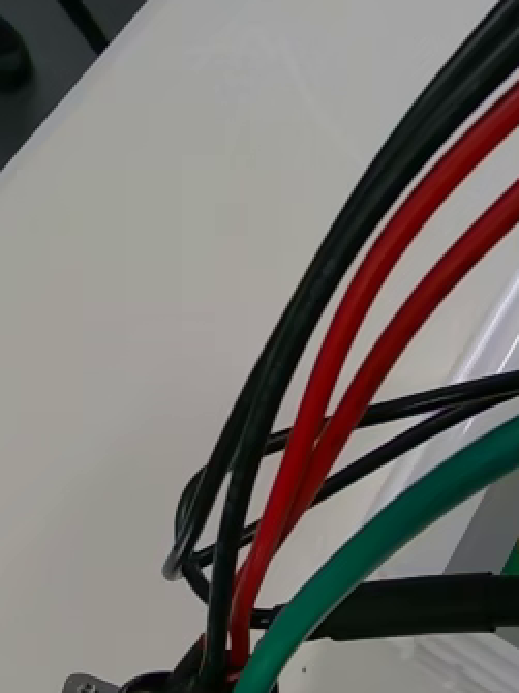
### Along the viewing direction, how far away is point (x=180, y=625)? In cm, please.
~33.4 centimeters

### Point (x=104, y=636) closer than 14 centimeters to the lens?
no

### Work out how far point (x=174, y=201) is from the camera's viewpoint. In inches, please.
~16.7 inches

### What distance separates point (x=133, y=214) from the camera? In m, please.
~0.421 meters

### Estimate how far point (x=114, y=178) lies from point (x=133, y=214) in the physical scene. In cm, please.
~2.4 centimeters

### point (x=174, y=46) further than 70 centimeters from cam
no

